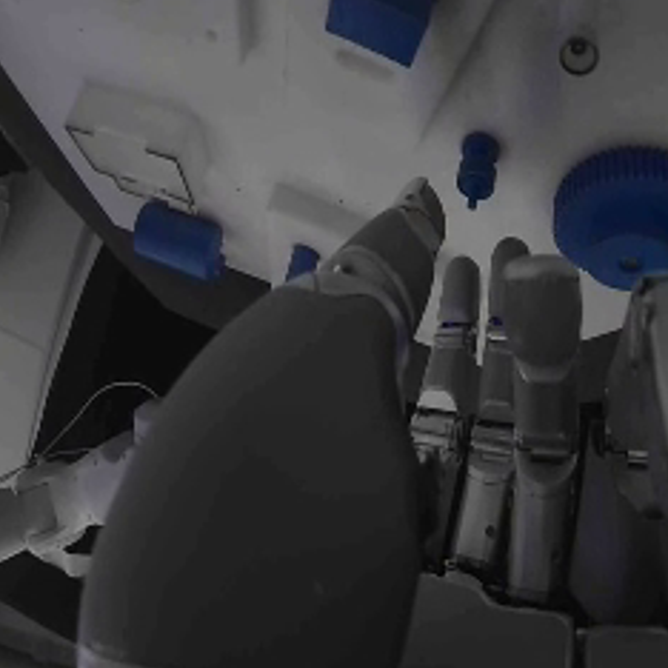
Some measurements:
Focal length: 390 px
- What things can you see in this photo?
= A robotic hand, a blue gear and other blue parts
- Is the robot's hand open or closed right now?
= The hand looks open, with its fingers extended.
- Which sits in front relative to the camera, the spot at pixel column 335, row 155 or the spot at pixel column 226, row 15?
= spot at pixel column 226, row 15
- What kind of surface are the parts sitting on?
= They are on a pale, whitish surface.
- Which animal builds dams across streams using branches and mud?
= The beaver
- Are the camera and the spot at pixel column 84, row 138 more than 0.24 m apart?
= no
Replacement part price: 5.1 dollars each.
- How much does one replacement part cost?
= 5.1 dollars
- Determine the distance from the spot at column 638, row 209 to the small blue peg at column 478, row 169. (Unit: m) Just the number.
= 0.054
